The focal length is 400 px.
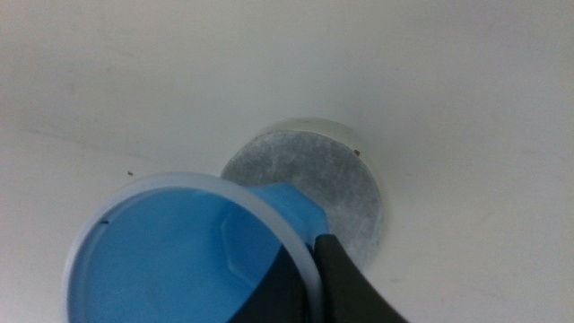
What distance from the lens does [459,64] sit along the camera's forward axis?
0.202 meters

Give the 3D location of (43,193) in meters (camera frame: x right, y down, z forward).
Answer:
(-0.128, 0.016, 0.220)

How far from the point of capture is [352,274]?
0.303 feet

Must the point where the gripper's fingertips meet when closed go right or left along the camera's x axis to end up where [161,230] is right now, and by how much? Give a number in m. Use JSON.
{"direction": "left", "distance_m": 0.057}

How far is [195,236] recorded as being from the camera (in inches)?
7.20

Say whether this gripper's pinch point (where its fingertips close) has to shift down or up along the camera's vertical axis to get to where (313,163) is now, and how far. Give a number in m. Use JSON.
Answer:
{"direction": "up", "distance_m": 0.032}

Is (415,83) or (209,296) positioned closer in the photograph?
(209,296)

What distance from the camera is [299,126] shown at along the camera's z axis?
0.208 meters

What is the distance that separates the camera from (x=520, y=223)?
0.663 ft

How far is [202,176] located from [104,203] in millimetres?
54

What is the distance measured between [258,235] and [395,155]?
8.0 centimetres

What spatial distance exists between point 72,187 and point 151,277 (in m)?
0.089

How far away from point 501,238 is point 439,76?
8.6cm

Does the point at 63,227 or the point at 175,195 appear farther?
the point at 63,227

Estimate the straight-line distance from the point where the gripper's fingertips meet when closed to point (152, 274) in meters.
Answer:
0.074

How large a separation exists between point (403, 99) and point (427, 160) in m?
0.033

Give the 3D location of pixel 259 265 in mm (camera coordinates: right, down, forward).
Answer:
(-10, 49, 195)

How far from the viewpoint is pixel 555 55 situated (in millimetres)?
199

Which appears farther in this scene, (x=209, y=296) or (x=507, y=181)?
(x=507, y=181)

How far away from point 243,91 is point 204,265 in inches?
3.50

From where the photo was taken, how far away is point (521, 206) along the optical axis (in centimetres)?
20.2

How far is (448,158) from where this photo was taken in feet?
0.668

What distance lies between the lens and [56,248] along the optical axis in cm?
22.0

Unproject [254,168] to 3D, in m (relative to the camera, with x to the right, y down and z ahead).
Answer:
(-0.014, 0.002, 0.207)

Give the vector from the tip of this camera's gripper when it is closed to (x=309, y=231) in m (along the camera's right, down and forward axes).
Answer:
(0.007, 0.002, 0.085)
